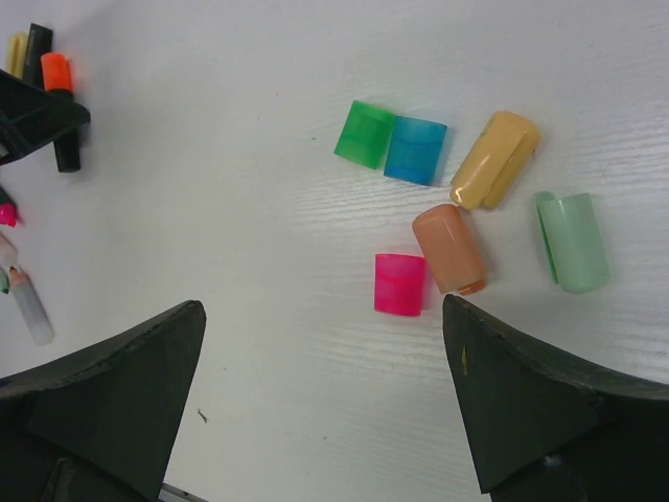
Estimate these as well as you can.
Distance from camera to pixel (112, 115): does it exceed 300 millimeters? yes
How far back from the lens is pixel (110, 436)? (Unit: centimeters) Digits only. 8.7
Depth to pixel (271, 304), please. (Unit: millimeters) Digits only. 274
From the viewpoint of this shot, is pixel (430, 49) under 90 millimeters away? no
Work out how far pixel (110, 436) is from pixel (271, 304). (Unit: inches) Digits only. 7.4
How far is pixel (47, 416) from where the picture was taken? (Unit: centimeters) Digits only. 6.9
